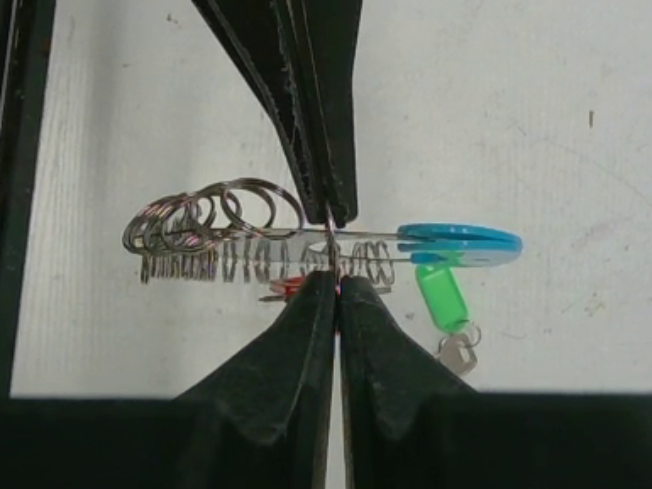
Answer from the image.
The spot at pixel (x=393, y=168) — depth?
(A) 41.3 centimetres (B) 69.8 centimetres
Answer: A
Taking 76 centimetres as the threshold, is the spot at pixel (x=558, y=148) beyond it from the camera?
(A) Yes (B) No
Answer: B
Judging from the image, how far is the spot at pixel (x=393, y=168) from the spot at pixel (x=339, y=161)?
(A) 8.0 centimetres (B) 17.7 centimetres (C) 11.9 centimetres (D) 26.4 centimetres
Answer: D
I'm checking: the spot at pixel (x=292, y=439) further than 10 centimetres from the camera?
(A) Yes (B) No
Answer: B
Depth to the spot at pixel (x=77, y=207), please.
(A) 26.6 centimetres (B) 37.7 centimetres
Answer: B
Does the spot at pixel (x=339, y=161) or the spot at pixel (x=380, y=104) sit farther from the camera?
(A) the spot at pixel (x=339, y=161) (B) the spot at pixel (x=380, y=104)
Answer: B
